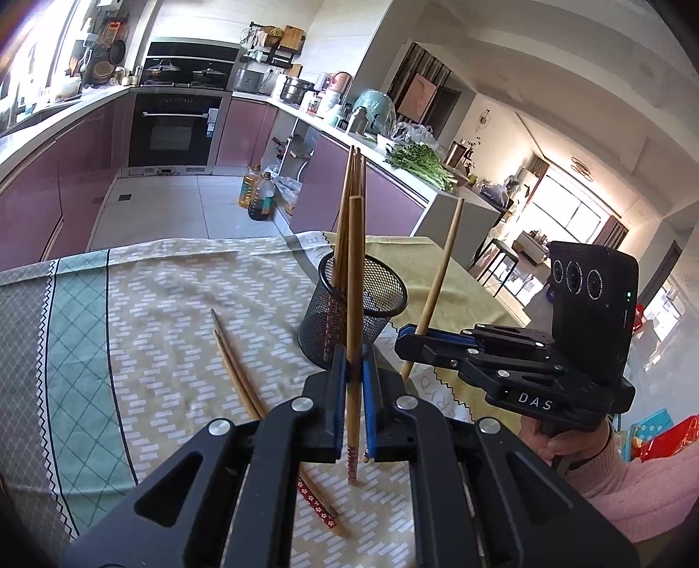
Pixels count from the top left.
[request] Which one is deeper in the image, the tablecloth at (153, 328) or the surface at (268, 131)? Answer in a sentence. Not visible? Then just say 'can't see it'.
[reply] The surface at (268, 131) is further.
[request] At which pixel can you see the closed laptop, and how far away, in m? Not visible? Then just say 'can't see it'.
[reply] can't see it
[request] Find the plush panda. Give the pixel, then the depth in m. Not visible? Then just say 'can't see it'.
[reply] can't see it
